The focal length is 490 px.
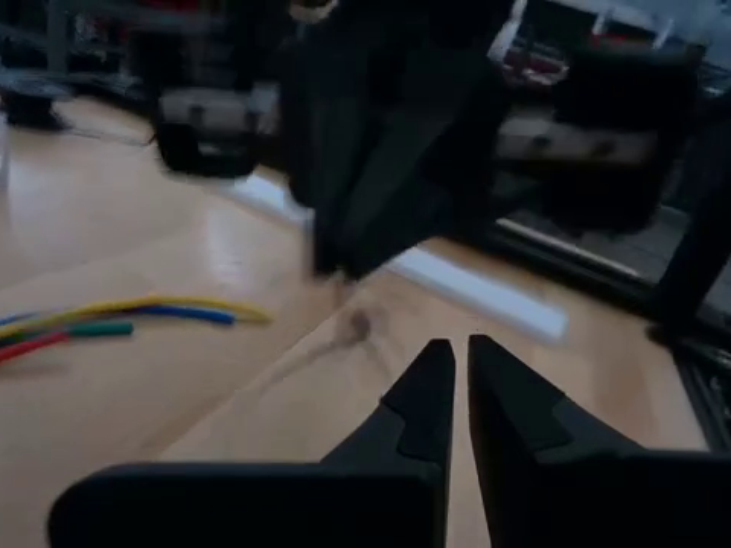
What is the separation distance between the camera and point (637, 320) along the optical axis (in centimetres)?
46.1

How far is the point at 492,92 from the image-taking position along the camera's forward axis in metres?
0.14

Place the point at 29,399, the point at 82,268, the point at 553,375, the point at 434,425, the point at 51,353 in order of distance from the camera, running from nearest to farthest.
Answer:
the point at 434,425 → the point at 29,399 → the point at 51,353 → the point at 82,268 → the point at 553,375

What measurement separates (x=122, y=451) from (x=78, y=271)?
13.8cm

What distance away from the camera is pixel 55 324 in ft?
0.78

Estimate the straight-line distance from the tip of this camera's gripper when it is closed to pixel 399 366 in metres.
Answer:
0.18

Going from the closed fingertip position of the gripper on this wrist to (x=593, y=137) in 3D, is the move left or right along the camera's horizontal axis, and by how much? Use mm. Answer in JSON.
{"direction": "right", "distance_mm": 57}

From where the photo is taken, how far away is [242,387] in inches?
9.27

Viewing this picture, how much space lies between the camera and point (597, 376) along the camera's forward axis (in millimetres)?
338

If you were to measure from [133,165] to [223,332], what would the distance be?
0.27 metres

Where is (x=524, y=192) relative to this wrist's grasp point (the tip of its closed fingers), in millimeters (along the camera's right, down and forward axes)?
(35, -48, 58)

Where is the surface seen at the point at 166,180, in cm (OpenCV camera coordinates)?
(-17.4, -8.3, 45.2)

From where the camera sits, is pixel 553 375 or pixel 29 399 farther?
pixel 553 375

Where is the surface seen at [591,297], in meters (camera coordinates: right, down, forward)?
(0.230, 0.024, 0.481)

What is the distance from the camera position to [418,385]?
0.261 feet

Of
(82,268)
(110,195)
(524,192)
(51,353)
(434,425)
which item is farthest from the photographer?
(110,195)

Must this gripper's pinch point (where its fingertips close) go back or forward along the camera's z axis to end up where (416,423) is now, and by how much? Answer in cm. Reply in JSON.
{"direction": "back", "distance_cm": 4.2}

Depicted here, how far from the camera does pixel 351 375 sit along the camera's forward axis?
265mm

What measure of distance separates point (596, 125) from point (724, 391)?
1.416 ft

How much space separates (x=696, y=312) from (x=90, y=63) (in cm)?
407.5

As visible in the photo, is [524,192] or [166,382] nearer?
[524,192]

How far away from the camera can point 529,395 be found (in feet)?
0.24

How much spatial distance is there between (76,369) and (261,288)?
0.12m

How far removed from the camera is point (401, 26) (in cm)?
14.8

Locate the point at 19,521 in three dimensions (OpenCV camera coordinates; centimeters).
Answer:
(-10.3, 7.4, 15.6)

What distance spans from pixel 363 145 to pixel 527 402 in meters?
0.08
